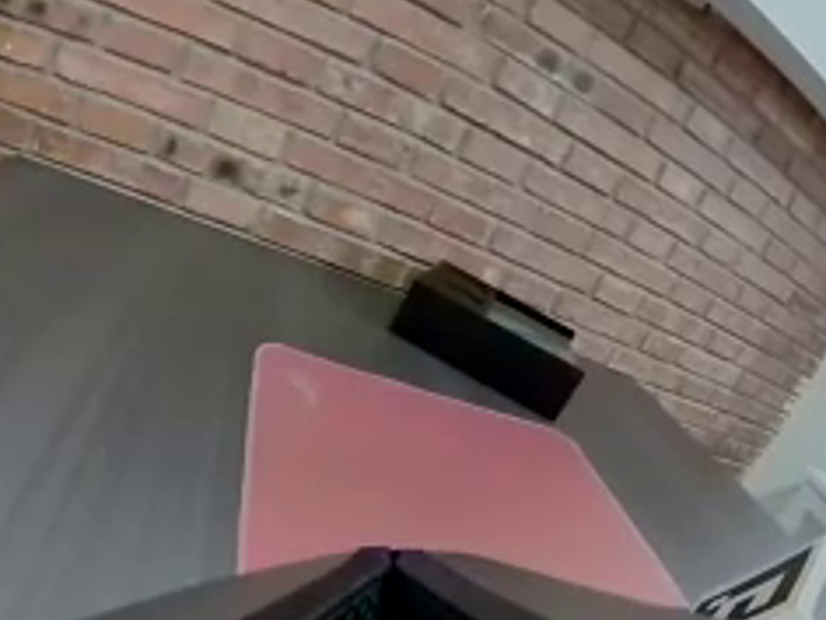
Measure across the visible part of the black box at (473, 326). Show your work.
Actual size ≈ 24.5 cm
Opposite edges: (407, 289), (575, 383)
Size in the image = √((575 − 407)² + (383 − 289)²) = 193 px
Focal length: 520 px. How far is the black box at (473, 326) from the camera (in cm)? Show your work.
Depth = focal length × actual size / size in the image = 520 × 24.5 / 193 = 66.0 cm
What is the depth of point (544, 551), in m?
0.398
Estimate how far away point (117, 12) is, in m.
0.626
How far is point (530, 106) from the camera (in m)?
0.785
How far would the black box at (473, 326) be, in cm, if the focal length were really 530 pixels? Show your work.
Depth = focal length × actual size / size in the image = 530 × 24.5 / 193 = 67.3 cm
